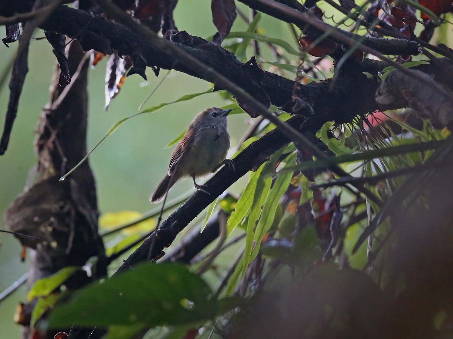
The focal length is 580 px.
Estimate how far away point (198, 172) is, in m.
0.775
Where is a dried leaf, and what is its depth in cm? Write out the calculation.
Pixel: (115, 76)
Edge pixels: (105, 110), (120, 58)
Size in the image = sqrt((120 - 105)**2 + (110 - 58)**2) = 54 px
True size ~ 5.1 cm
Distance from the camera = focal length * true size / size in the image = 580 * 5.1 / 54 = 54.8 cm
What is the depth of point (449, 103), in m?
0.361
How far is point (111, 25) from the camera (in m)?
0.432
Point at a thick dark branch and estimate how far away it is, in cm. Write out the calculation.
Pixel: (214, 191)
Edge pixels: (117, 272), (300, 116)
Size in the image = sqrt((300 - 117)**2 + (272 - 116)**2) = 240 px
True size ~ 19.5 cm
Distance from the camera = focal length * true size / size in the image = 580 * 19.5 / 240 = 47.1 cm
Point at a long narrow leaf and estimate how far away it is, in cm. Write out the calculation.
Pixel: (125, 119)
Edge pixels: (59, 178), (212, 86)
Size in the image = sqrt((212 - 59)**2 + (178 - 86)**2) = 179 px
True size ~ 15.7 cm
Distance from the camera = focal length * true size / size in the image = 580 * 15.7 / 179 = 50.9 cm
